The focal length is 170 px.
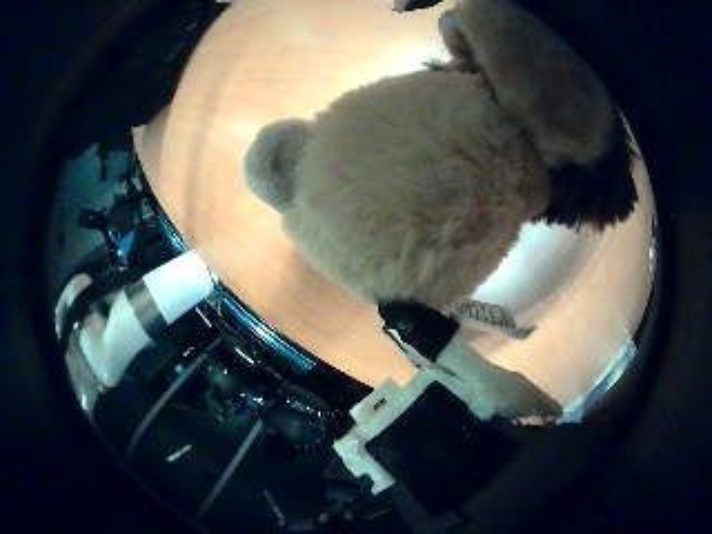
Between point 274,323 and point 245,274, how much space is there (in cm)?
7.2

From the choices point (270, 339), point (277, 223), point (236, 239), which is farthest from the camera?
point (270, 339)

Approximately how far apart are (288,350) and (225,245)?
233 mm

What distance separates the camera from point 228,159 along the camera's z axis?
0.11 metres

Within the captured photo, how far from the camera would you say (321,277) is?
134 mm

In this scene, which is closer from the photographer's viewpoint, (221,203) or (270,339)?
(221,203)

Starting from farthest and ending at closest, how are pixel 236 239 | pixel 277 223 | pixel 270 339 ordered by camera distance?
pixel 270 339, pixel 236 239, pixel 277 223

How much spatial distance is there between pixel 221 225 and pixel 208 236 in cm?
4.3

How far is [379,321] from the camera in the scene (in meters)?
0.14

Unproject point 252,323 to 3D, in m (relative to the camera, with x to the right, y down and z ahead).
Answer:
(-0.202, 0.125, 0.291)

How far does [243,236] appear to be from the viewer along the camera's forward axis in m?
0.14

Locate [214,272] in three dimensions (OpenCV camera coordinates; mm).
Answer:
(-195, 15, 191)

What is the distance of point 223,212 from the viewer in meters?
0.14

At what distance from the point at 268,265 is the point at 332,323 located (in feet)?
0.28

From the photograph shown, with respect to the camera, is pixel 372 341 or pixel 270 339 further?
pixel 270 339

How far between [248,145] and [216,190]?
0.06 meters

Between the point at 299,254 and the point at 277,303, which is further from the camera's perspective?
the point at 277,303

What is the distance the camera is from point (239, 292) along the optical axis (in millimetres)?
189

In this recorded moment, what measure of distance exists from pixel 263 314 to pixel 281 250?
0.360 ft

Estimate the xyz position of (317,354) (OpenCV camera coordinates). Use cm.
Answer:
(-4.6, 12.0, 19.4)

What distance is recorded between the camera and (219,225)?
148 millimetres

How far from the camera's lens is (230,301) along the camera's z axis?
28.7 centimetres

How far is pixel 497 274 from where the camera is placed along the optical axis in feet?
0.30
